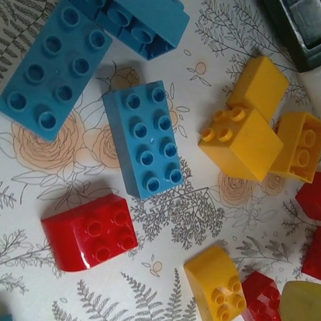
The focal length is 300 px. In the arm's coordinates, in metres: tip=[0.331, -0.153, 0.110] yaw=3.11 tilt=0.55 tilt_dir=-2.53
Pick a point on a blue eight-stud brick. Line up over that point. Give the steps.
Blue eight-stud brick: at (144, 139)
Where the gripper would land: (64, 234)
Offset right in the picture ≈ 0.047 m
Offset up in the picture ≈ 0.050 m
Picture right, in the arm's axes = (cos(yaw), sin(yaw)) = (cos(3.11), sin(3.11)) = (-1.000, 0.032)
Picture up, in the arm's axes = (-sin(yaw), cos(yaw)) = (-0.032, -1.000)
Move = offset right × picture right + offset up × picture up = 0.047 × (-1.000, 0.032) + 0.050 × (-0.032, -1.000) = (-0.049, -0.048) m
Goal = tip + move = (0.331, -0.153) + (-0.049, -0.048) = (0.282, -0.201) m
Length of the move = √((-0.049)² + (-0.048)²) = 0.069 m
Lined up already (within 0.02 m)? 0.069 ≥ 0.02, so no
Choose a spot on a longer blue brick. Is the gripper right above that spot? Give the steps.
Longer blue brick: at (53, 69)
Where the gripper would land: (64, 234)
Offset right in the picture ≈ -0.003 m
Offset up in the picture ≈ 0.084 m
Picture right, in the arm's axes = (cos(yaw), sin(yaw)) = (cos(3.11), sin(3.11)) = (-1.000, 0.032)
Picture up, in the arm's axes = (-sin(yaw), cos(yaw)) = (-0.032, -1.000)
Move = offset right × picture right + offset up × picture up = -0.003 × (-1.000, 0.032) + 0.084 × (-0.032, -1.000) = (0.000, -0.084) m
Goal = tip + move = (0.331, -0.153) + (0.000, -0.084) = (0.331, -0.237) m
Length of the move = √(0.000² + (-0.084)²) = 0.084 m
Lined up (within 0.02 m)? 0.084 ≥ 0.02, so no
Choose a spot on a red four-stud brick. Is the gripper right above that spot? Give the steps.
Red four-stud brick: at (89, 233)
Where the gripper would land: (64, 234)
Offset right in the picture ≈ 0.012 m
Offset up in the picture ≈ -0.001 m
Picture right, in the arm's axes = (cos(yaw), sin(yaw)) = (cos(3.11), sin(3.11)) = (-1.000, 0.032)
Picture up, in the arm's axes = (-sin(yaw), cos(yaw)) = (-0.032, -1.000)
Move = offset right × picture right + offset up × picture up = 0.012 × (-1.000, 0.032) + (-0.001) × (-0.032, -1.000) = (-0.012, 0.001) m
Goal = tip + move = (0.331, -0.153) + (-0.012, 0.001) = (0.319, -0.152) m
Length of the move = √((-0.012)² + 0.001²) = 0.012 m
Lined up (within 0.02 m)? 0.012 < 0.02, so yes
